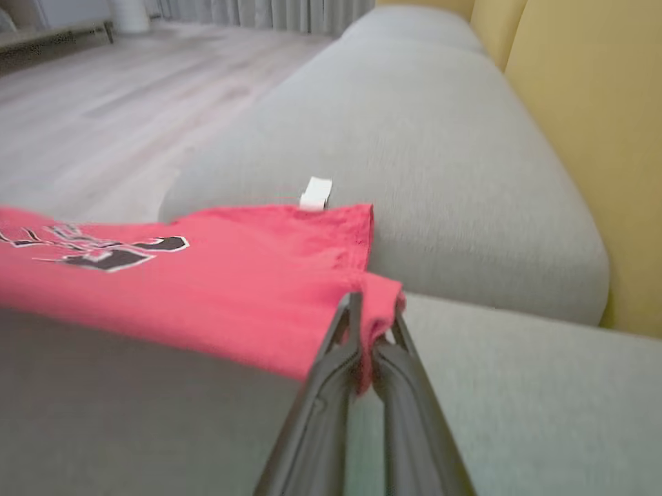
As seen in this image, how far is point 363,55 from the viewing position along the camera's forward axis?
88.1 centimetres

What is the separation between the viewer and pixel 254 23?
3.189 m

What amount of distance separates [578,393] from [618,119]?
450 mm

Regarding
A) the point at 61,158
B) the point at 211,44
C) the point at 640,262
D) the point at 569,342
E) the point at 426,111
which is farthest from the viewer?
the point at 211,44

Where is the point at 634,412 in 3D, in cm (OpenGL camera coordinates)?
(18.1, -9.8, -17.6)

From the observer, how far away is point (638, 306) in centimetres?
34.9

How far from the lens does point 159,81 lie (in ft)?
6.163

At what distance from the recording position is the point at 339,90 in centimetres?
64.2

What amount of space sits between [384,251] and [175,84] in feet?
6.162

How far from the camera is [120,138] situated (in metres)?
1.340

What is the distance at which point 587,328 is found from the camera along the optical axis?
0.805 feet

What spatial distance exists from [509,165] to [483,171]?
0.053 metres

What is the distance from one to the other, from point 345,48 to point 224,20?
2877 mm

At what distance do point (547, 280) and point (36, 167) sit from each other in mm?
1454

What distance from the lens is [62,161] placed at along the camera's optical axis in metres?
1.191

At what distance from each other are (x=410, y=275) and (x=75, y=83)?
7.014 ft

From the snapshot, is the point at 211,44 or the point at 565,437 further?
the point at 211,44

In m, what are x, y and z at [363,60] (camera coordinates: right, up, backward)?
(0.079, 0.447, -0.843)

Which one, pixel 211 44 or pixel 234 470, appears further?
pixel 211 44

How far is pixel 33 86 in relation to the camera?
1771mm

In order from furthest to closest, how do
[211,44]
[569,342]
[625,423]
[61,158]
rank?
[211,44] > [61,158] > [569,342] > [625,423]

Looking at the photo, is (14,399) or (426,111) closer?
(14,399)

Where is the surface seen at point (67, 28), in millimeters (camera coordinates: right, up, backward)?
(-1530, 1277, -2148)
